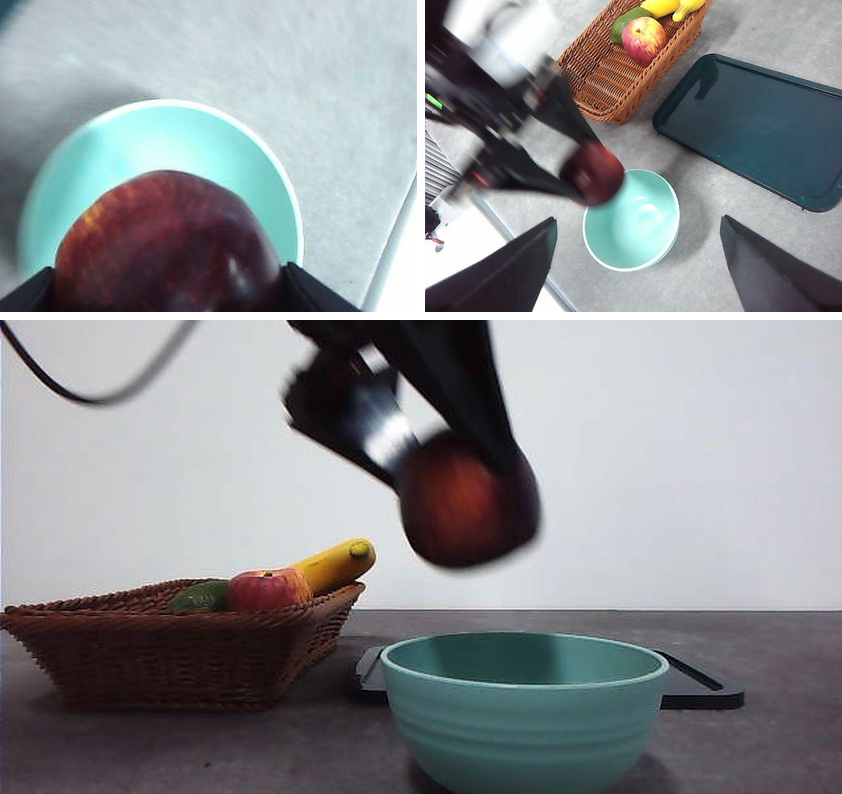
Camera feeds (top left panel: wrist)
1. Which object lies further away from the lens, the plum at [169, 294] or the teal bowl at [142, 148]? Format: JSON
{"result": "teal bowl"}
2. the depth at the spot at pixel [83, 176]? Answer in cm. Format: JSON
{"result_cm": 23.4}
3. Depth of the spot at pixel [222, 223] from the viewer? Answer in cm. Format: JSON
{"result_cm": 10.7}
4. Which of the two, the spot at pixel [64, 26] or the spot at pixel [342, 55], is further from the camera? Format: JSON
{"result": "spot at pixel [342, 55]"}
5. Which has the lower depth value, the spot at pixel [143, 271] or the spot at pixel [156, 56]? Format: JSON
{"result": "spot at pixel [143, 271]"}
6. Report the depth value at the spot at pixel [28, 8]. Answer in cm. Format: JSON
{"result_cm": 26.4}
